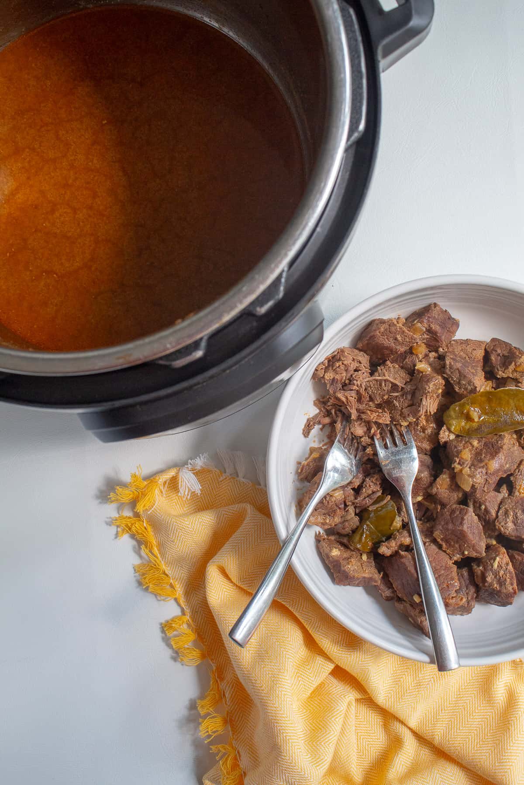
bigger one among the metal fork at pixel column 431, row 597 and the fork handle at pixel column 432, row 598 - The metal fork
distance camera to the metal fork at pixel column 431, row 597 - 0.51 m
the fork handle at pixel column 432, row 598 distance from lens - 0.51 m
